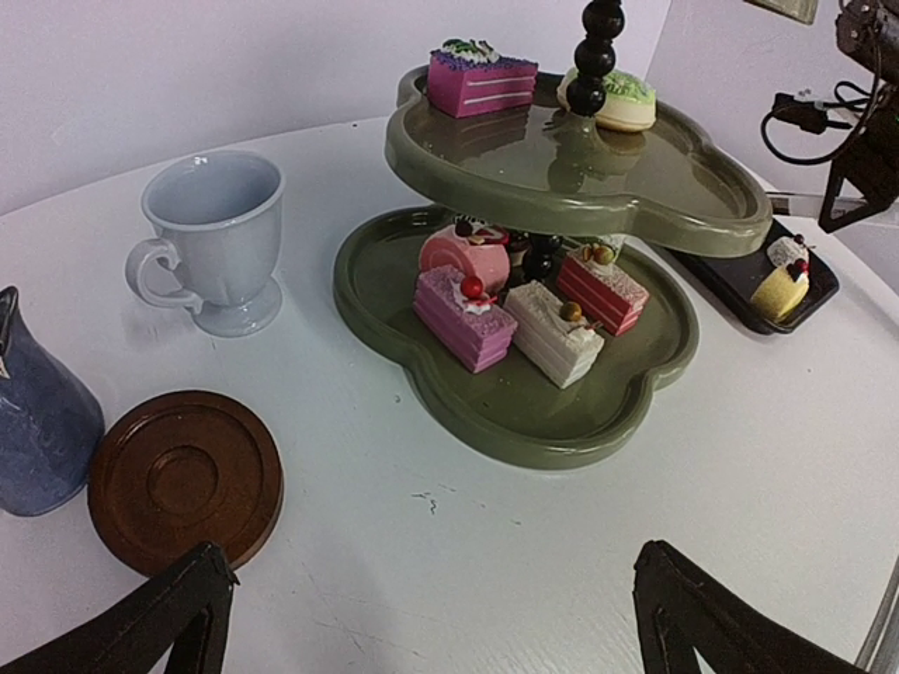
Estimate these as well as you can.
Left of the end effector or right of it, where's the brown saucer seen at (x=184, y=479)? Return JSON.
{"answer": "left"}

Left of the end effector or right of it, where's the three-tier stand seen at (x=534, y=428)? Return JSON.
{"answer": "right"}

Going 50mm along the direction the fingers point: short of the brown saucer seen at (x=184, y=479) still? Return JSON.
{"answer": true}

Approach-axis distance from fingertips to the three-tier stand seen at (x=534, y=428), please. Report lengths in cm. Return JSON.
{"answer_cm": 16.0}

